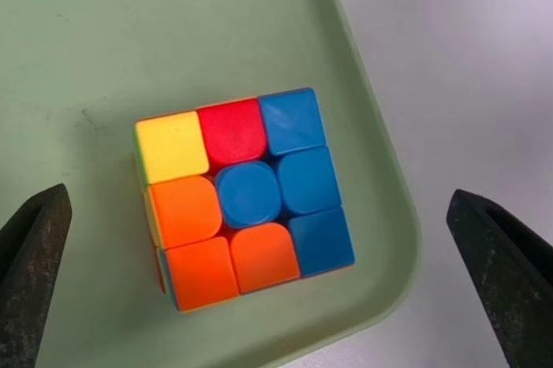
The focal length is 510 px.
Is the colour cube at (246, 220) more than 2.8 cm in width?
Yes.

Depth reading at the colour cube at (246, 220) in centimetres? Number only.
14.7

